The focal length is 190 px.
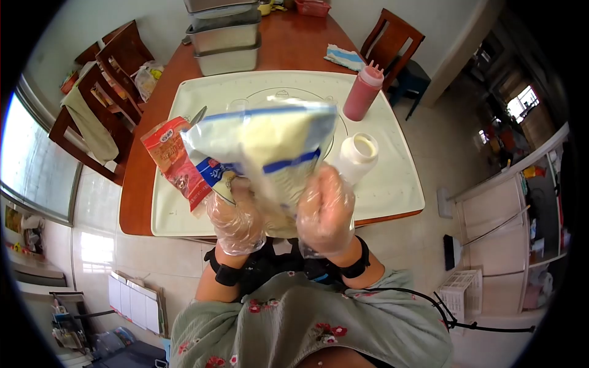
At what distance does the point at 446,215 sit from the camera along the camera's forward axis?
1245 mm

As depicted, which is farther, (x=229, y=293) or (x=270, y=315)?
(x=229, y=293)

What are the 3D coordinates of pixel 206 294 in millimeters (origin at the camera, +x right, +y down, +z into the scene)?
(-143, 191, 269)

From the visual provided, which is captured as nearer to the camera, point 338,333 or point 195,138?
point 195,138

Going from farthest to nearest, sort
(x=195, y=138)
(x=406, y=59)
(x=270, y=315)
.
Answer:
(x=406, y=59), (x=270, y=315), (x=195, y=138)

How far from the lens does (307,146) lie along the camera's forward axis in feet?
0.474

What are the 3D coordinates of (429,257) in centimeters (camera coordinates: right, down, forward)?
(119.0, 60.1, 116.9)

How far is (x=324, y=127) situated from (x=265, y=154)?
0.049 meters

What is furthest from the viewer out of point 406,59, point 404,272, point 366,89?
point 406,59

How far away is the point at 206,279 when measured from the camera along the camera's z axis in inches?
10.69

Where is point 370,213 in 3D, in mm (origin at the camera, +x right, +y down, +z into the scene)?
(193, 66, 407)

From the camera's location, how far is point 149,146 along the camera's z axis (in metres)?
0.375

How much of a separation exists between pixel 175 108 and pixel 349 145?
1.624 feet

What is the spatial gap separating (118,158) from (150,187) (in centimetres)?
71.6

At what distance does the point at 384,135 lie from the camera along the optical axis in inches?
19.09

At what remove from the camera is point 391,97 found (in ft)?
4.798

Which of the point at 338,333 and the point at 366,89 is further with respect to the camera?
the point at 366,89

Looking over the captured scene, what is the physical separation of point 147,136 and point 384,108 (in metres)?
0.708

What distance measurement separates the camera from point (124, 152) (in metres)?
0.731

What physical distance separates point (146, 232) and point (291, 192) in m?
0.389

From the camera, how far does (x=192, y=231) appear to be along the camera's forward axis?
0.349m

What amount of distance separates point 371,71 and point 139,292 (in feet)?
5.183

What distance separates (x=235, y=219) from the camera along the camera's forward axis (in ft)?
0.645
